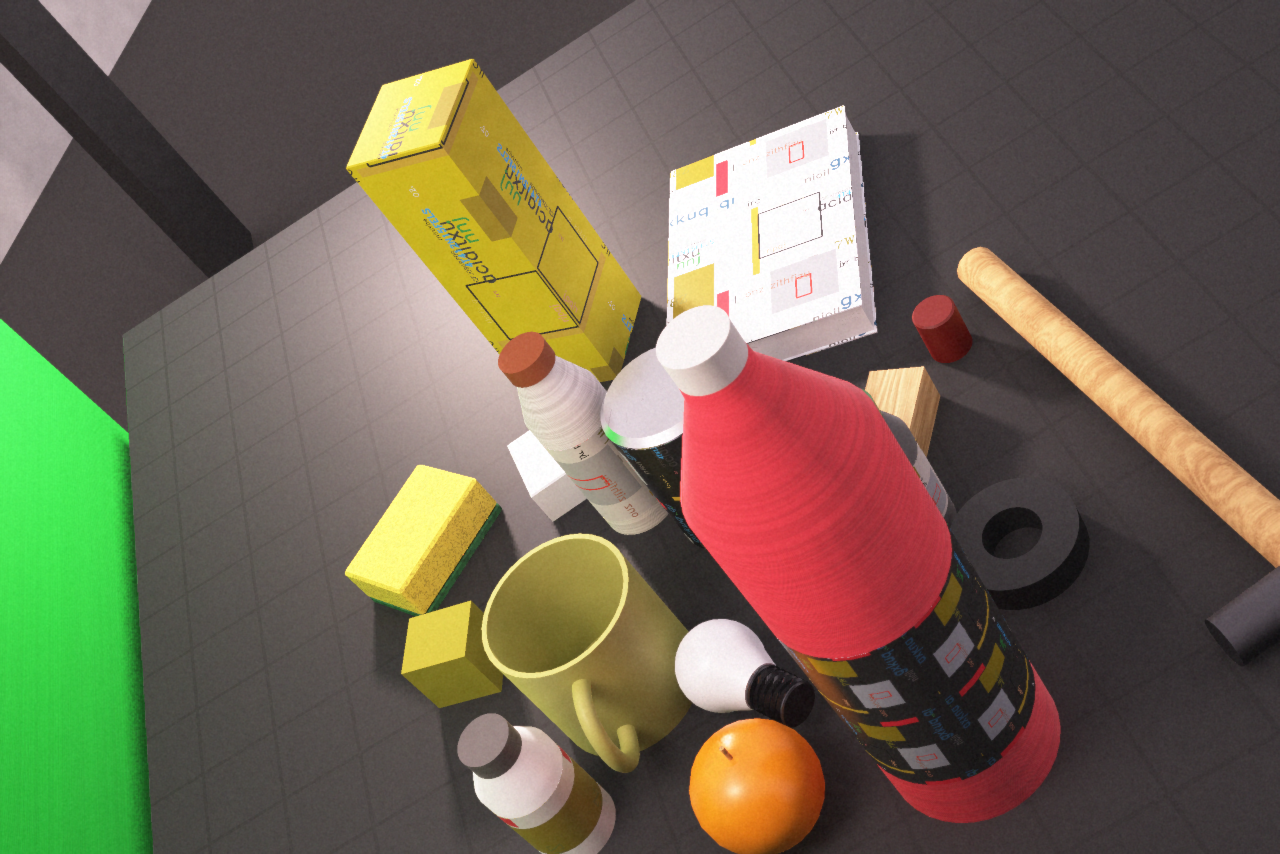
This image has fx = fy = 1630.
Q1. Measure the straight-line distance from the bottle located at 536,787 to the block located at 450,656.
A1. 14.7 centimetres.

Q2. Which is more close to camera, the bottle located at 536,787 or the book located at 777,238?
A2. The bottle.

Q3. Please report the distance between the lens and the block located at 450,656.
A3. 94.6 centimetres.

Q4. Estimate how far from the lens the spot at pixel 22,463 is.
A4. 131.1 centimetres.

